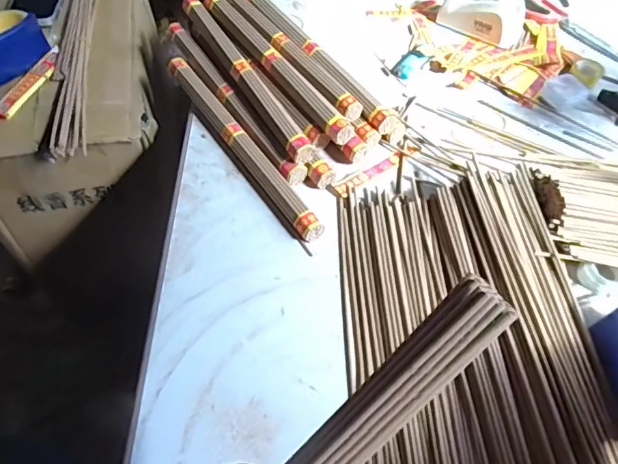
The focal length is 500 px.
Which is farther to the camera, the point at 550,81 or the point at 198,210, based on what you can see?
the point at 550,81

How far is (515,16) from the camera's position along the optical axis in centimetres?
70.8

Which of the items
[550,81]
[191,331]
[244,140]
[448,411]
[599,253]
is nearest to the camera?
[448,411]

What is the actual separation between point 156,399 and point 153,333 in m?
0.059

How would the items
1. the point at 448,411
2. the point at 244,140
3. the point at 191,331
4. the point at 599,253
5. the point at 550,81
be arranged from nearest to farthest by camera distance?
the point at 448,411, the point at 191,331, the point at 599,253, the point at 244,140, the point at 550,81

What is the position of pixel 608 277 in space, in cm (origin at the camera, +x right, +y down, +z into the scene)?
(29.7, 4.5, 50.1)

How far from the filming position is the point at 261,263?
0.495 meters

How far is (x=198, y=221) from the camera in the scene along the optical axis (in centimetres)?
51.6

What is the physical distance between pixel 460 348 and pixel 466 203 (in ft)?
1.009

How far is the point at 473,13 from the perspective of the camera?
2.353 ft

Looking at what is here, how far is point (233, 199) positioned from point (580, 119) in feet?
1.479

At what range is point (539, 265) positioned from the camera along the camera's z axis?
47.5 centimetres

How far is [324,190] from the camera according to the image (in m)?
0.550

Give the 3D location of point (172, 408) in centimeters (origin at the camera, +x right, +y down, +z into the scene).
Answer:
(-11.3, 14.5, 40.9)

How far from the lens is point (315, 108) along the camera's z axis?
0.573 metres

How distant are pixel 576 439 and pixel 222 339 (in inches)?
11.58

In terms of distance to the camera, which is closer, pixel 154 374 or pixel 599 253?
pixel 154 374

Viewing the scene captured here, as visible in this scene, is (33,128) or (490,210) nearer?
(490,210)

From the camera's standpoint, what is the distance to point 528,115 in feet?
2.098

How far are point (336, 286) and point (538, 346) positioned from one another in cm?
18.2

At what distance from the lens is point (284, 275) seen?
0.489m

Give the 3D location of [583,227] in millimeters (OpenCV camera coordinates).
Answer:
(273, -4, 501)

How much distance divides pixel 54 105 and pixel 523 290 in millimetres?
594
